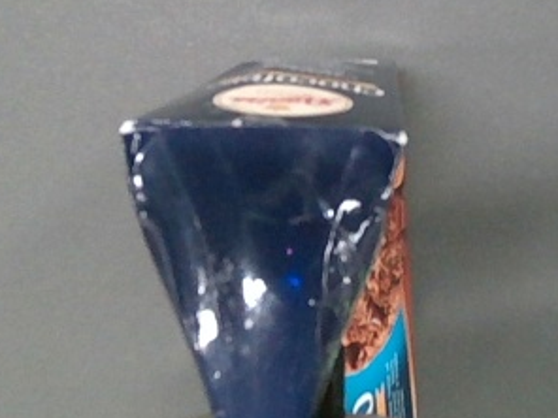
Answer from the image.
Where along the depth axis is the point at (234, 21), counting from the camera in mm?
~273 mm
Could you check which is nearer to the camera, the point at (296, 277) or the point at (408, 134)?
The point at (296, 277)
Quick sanity check: the point at (536, 194) more than 500 mm out from the camera? Write 1 for yes and 0 for no.
0
Give me the direct distance from the point at (557, 162) to the point at (536, 194). [mm]
~15 mm
From where this photo was taken, how far away is the point at (196, 61) in mm?
~280 mm
